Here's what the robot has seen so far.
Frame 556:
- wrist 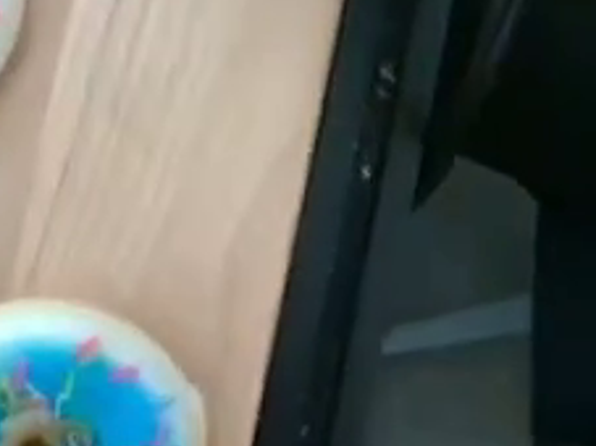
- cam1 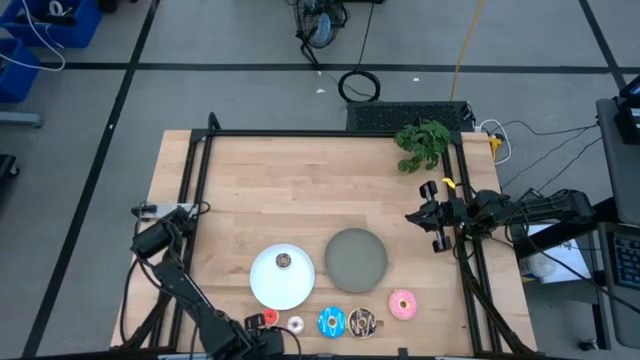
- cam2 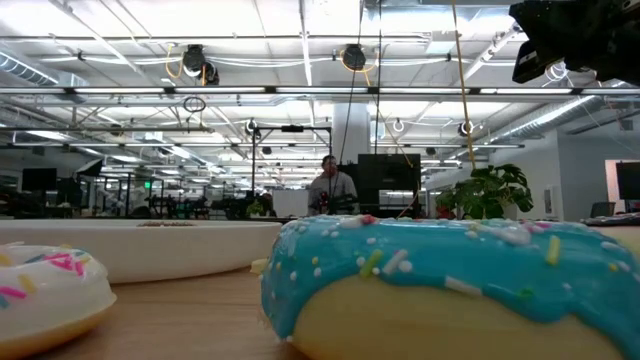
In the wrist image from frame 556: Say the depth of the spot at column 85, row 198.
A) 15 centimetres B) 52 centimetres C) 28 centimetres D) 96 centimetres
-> A
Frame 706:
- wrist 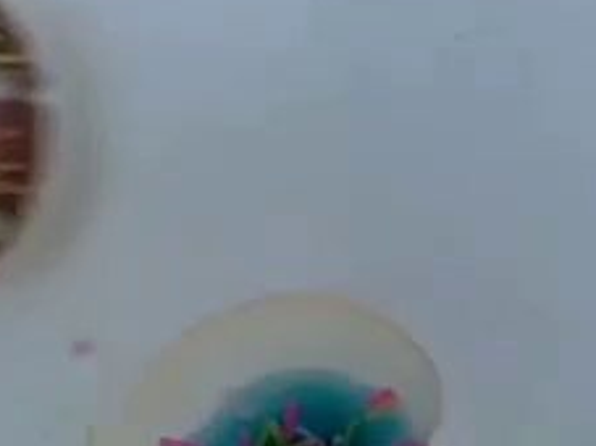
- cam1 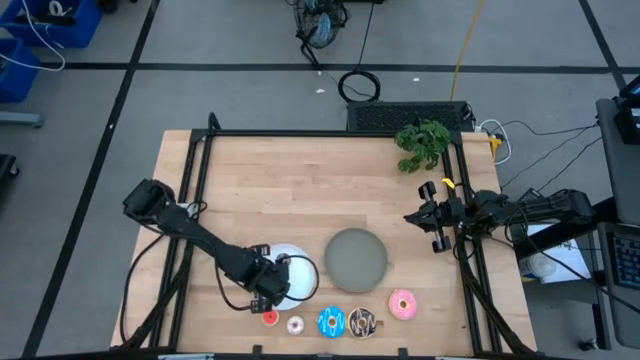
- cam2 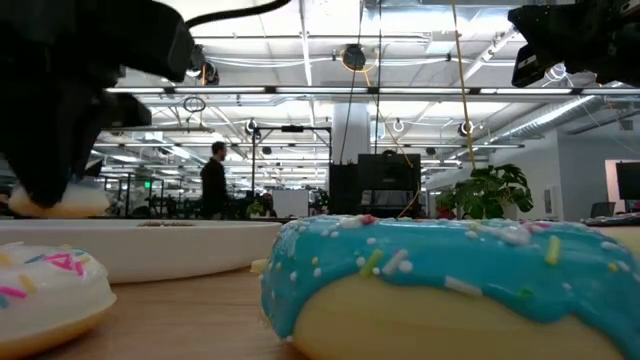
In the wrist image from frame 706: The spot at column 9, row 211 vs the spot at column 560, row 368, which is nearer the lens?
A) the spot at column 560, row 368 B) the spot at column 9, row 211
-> B
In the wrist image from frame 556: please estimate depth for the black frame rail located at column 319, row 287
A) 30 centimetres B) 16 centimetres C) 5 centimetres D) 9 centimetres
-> B
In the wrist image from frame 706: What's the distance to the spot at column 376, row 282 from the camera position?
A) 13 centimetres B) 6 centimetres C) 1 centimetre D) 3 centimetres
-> A
